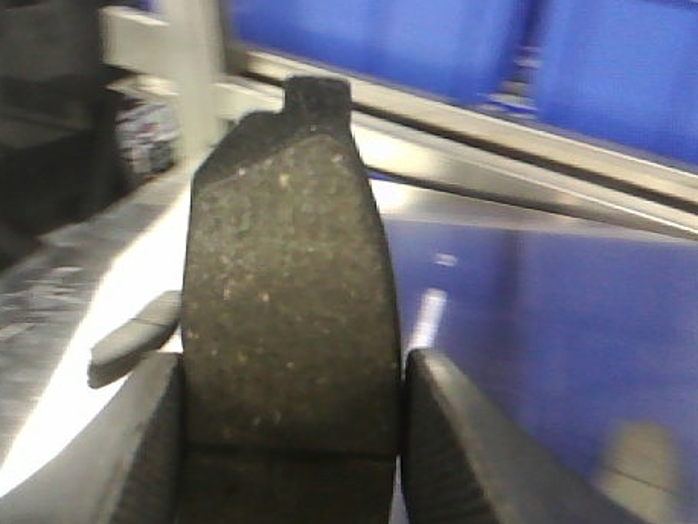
measured depth of the spot at pixel x=95, y=96: 1102mm.
larger camera distance the spot at pixel x=358, y=116 or the spot at pixel x=662, y=375: The spot at pixel x=358, y=116.
nearer of the spot at pixel x=147, y=5 and the spot at pixel x=599, y=410: The spot at pixel x=599, y=410.
